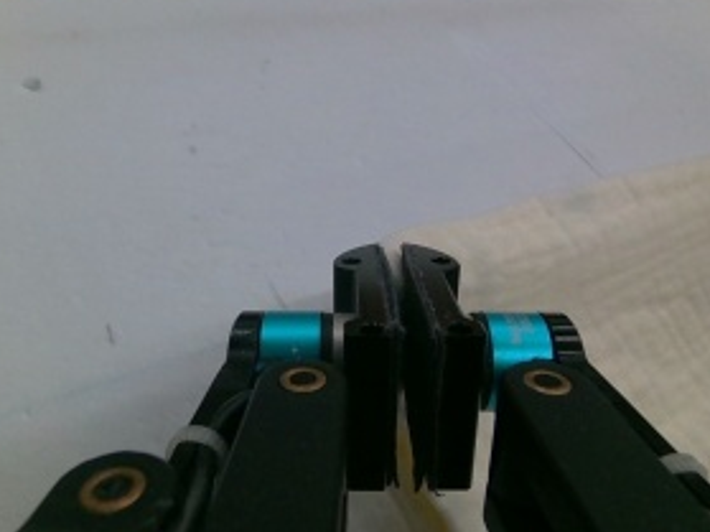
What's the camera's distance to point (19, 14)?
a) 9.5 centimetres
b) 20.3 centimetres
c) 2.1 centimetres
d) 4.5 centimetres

b

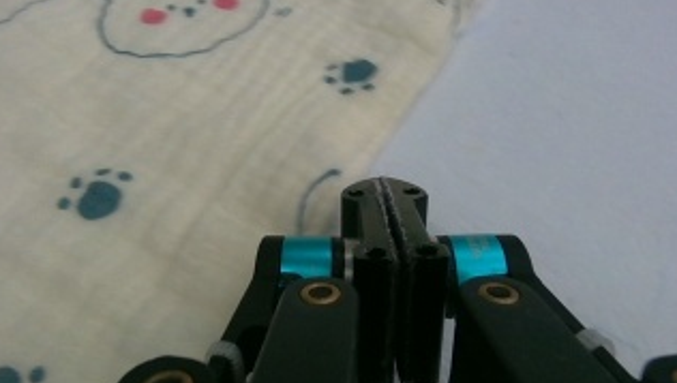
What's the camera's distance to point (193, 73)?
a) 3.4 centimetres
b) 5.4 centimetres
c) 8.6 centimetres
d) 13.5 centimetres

d

